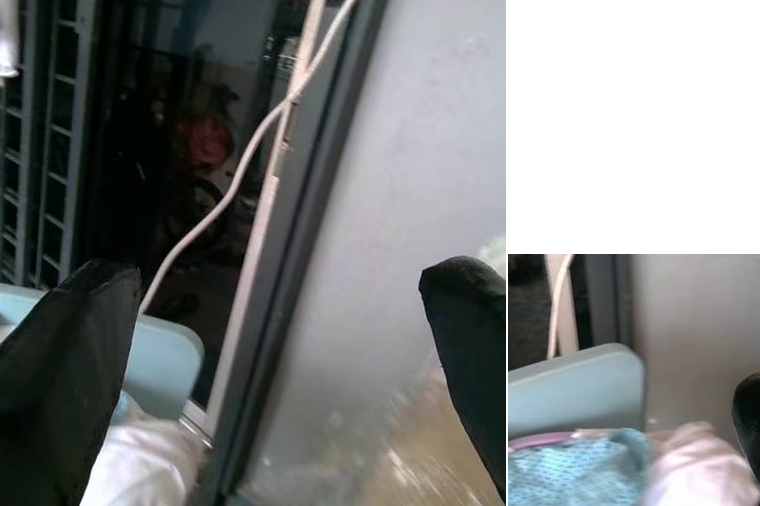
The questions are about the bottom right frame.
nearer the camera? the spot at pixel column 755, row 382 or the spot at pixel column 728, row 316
spot at pixel column 755, row 382
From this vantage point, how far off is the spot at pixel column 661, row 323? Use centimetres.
83.2
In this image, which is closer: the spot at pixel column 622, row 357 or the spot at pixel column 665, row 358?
spot at pixel column 622, row 357
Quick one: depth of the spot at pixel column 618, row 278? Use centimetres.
72.7
